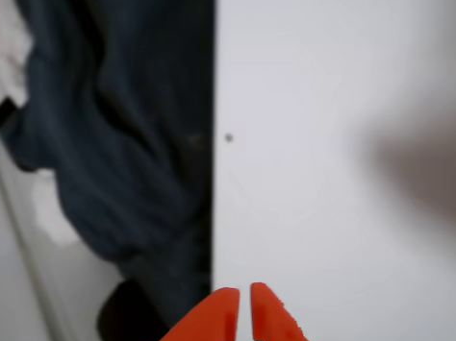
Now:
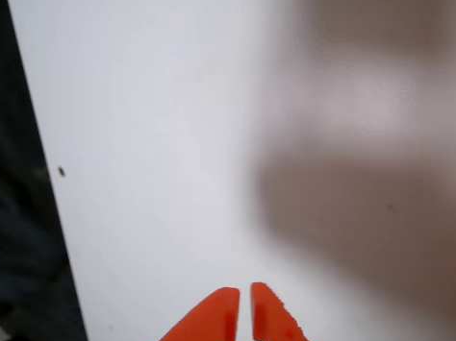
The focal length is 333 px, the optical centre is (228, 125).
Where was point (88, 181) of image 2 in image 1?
[258, 147]
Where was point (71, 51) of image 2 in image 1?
[275, 27]
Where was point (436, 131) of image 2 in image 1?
out of view
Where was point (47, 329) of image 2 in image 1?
[160, 280]
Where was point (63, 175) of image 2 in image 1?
[229, 141]
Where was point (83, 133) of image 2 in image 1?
[265, 103]
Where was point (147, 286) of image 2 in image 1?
[298, 254]
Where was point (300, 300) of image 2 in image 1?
out of view
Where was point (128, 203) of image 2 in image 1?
[298, 172]
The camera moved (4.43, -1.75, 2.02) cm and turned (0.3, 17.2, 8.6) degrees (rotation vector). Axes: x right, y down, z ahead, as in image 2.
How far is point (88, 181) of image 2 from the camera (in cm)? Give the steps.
Same point in image 1: (258, 147)
Lens distortion: small
Corrected for the turn = (258, 147) rotated by (-0.3, -17.2, -8.6) degrees = (160, 152)
Disparity in x = 160 − 88 = 72 px
Pixels from centre = 160 − 228 = -68 px
Depth = (focal length × move right − pixels from centre × move ahead) ÷ disparity = (333 × 4.43 − (-68) × 2.02) ÷ 72 = (1475.19 − (-137.36)) ÷ 72 = 1612.55 ÷ 72 = 22.4 cm
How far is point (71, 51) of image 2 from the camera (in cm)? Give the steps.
Same point in image 1: (275, 27)
Lens distortion: small
Corrected for the turn = (275, 27) rotated by (-0.3, -17.2, -8.6) degrees = (159, 30)
Disparity in x = 159 − 71 = 88 px
Pixels from centre = 159 − 228 = -69 px
Depth = (focal length × move right − pixels from centre × move ahead) ÷ disparity = (333 × 4.43 − (-69) × 2.02) ÷ 88 = (1475.19 − (-139.38)) ÷ 88 = 1614.57 ÷ 88 = 18.3 cm
